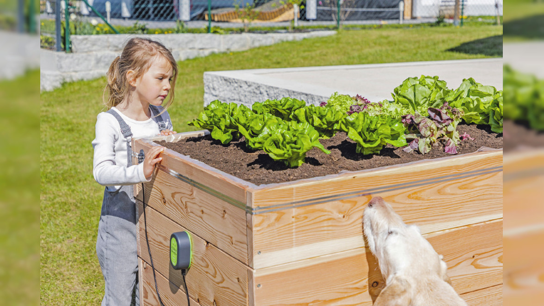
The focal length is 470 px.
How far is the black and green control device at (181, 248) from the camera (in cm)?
236.7
